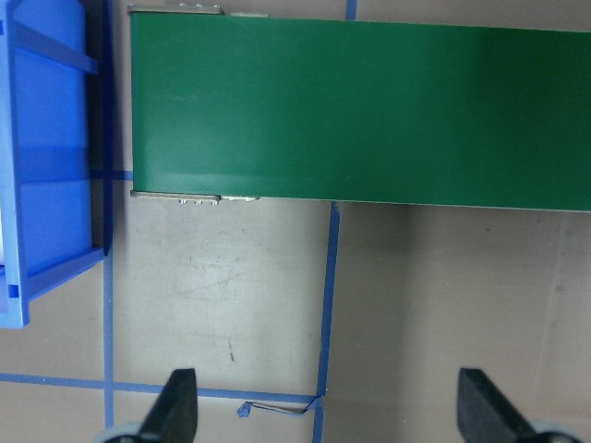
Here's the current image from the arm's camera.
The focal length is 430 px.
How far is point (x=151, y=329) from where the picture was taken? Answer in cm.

47.5 cm

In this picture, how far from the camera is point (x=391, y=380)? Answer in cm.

48.0 cm

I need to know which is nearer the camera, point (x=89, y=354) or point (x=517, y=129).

point (x=517, y=129)

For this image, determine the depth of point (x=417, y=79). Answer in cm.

36.3 cm

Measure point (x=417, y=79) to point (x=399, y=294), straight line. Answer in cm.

22.4 cm

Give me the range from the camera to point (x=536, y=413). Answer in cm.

48.4 cm

